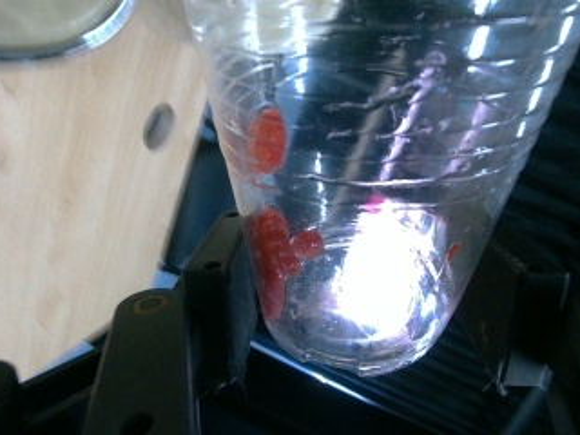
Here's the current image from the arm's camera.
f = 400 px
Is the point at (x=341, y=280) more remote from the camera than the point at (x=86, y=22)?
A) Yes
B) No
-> B
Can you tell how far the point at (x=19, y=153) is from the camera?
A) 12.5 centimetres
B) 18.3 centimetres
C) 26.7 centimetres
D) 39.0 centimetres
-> C
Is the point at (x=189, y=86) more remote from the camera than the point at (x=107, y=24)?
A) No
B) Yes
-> B
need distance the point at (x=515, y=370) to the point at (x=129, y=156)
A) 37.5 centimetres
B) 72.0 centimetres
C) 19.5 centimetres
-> A
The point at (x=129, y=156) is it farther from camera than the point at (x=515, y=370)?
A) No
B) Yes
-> B
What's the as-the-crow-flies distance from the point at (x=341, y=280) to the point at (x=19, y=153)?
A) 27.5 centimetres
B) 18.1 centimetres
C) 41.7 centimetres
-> A
